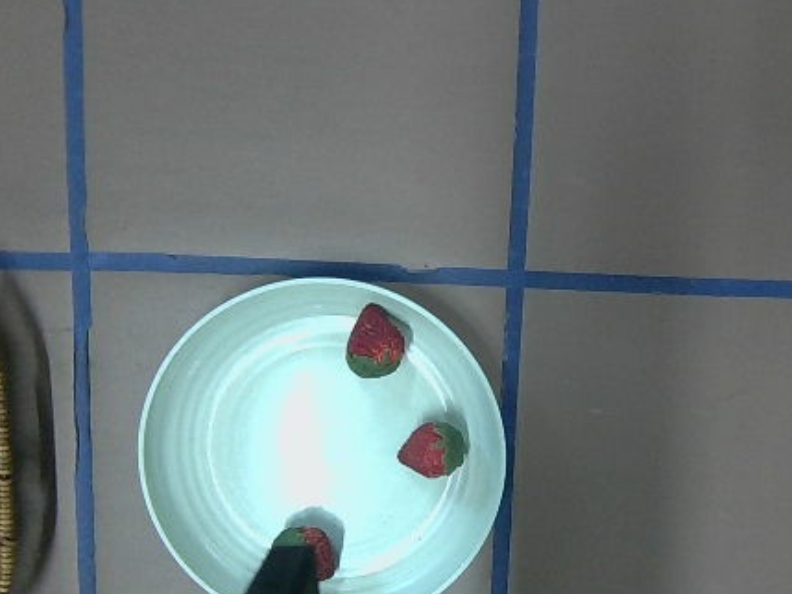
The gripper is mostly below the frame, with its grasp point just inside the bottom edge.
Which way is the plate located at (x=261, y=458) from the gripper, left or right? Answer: Left, that's it.
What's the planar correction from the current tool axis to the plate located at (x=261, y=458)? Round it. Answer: It's 0.16 m left and 0.08 m down.
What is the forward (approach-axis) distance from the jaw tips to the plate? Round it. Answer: About 0.31 m along the axis.
